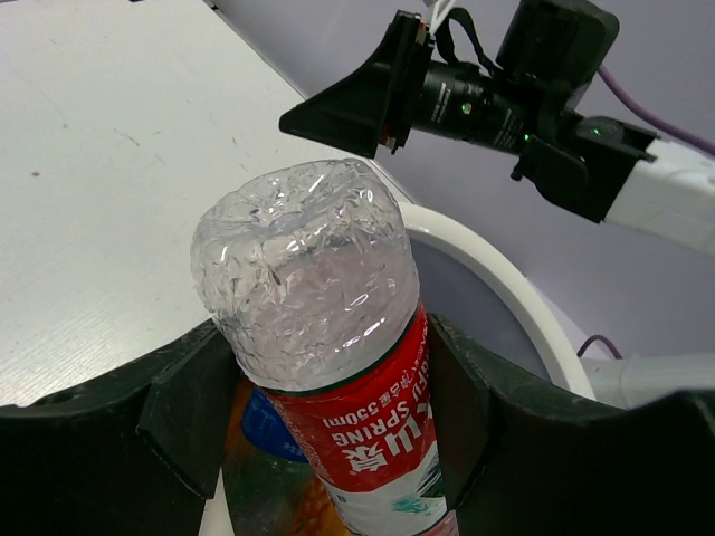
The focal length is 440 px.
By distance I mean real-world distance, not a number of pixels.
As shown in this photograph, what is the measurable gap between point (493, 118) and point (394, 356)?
0.935 feet

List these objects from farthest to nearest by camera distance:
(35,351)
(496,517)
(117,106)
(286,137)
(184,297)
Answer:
(286,137), (117,106), (184,297), (35,351), (496,517)

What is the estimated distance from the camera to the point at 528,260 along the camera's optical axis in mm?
736

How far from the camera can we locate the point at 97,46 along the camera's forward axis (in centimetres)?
55.6

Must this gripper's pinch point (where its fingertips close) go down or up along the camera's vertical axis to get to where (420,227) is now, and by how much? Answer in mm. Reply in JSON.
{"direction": "up", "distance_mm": 45}

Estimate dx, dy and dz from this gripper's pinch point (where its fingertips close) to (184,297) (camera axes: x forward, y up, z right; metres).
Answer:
(0.317, -0.010, -0.170)

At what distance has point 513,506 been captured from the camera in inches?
2.75

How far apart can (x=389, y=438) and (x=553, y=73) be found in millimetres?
297

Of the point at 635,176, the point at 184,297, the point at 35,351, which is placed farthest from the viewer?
the point at 184,297

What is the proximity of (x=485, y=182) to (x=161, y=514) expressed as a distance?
68.5 cm

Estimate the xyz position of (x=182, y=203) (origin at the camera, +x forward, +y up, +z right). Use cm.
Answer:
(51.4, 8.0, -19.6)

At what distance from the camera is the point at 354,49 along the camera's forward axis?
67.5 centimetres

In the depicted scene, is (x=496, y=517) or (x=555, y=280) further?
(x=555, y=280)

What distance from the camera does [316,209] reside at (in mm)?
112

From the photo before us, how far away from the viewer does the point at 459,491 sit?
0.100m

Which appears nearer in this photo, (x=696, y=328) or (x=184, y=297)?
(x=184, y=297)

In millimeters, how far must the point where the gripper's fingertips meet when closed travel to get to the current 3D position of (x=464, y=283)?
179

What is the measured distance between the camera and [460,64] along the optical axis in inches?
13.18

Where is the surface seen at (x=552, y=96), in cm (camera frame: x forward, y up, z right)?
(31.7, 12.8, 14.8)

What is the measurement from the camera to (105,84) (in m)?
0.536

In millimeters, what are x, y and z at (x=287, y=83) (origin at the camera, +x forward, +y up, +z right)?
(696, 301, -98)

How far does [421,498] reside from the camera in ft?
0.486

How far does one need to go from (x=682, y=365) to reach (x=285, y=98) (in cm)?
60.2

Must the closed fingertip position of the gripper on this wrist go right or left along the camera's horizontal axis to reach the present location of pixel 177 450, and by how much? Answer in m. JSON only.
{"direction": "left", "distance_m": 0.032}

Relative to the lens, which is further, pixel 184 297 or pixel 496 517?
pixel 184 297

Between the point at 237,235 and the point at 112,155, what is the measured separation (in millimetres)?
476
